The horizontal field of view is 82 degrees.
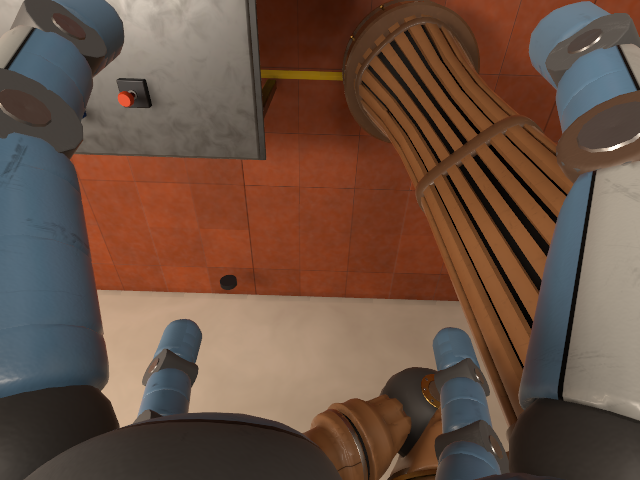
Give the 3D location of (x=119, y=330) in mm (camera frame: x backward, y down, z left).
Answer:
(-2556, 623, 1381)

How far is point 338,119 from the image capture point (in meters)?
2.040

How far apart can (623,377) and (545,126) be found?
2.414 metres

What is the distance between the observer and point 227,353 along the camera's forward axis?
2.429 metres

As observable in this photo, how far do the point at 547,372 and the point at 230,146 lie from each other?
51.63 inches

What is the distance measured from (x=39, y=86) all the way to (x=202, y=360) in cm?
253.8

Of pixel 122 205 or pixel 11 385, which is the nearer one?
pixel 11 385

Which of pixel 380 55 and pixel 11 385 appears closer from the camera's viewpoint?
pixel 11 385

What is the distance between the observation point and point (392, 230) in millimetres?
2477

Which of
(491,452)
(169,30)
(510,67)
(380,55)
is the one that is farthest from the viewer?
(510,67)

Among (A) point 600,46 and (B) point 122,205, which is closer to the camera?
(A) point 600,46

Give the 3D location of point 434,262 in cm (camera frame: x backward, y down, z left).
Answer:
(-263.6, 16.0, -81.3)

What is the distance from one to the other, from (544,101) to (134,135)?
1983mm

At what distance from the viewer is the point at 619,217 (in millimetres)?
61

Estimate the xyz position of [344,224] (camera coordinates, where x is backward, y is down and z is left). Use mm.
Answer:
(-2456, -103, -162)

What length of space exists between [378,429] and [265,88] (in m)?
1.668

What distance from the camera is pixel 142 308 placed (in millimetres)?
2722

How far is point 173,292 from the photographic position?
2860mm

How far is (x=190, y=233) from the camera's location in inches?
99.37

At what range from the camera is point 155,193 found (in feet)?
7.683

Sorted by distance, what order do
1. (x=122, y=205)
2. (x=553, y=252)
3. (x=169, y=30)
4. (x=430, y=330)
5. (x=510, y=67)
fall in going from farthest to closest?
(x=430, y=330), (x=122, y=205), (x=510, y=67), (x=169, y=30), (x=553, y=252)

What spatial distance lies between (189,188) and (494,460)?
238.1 cm

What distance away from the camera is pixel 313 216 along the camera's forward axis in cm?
242.3
